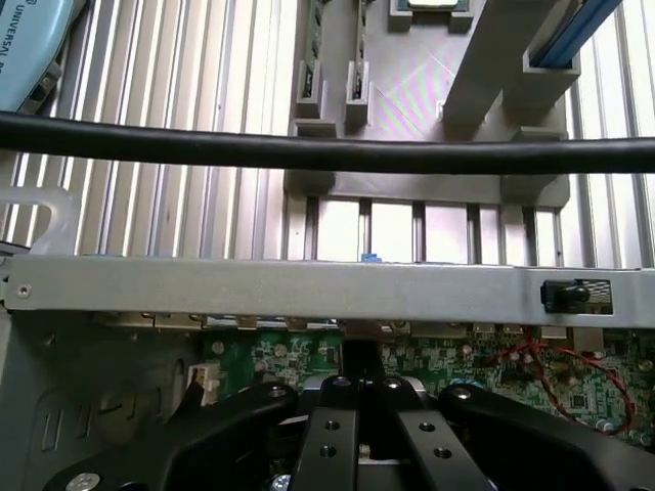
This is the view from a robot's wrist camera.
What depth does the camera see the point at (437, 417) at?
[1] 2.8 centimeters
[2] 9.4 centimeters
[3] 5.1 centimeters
2
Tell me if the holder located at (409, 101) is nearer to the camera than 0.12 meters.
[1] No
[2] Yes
1
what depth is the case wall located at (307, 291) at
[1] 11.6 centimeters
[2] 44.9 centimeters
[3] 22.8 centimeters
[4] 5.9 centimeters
1
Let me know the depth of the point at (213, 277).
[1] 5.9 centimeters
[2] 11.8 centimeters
2
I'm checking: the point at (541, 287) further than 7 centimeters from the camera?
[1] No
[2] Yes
2
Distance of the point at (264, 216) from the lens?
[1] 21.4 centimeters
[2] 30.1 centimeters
2
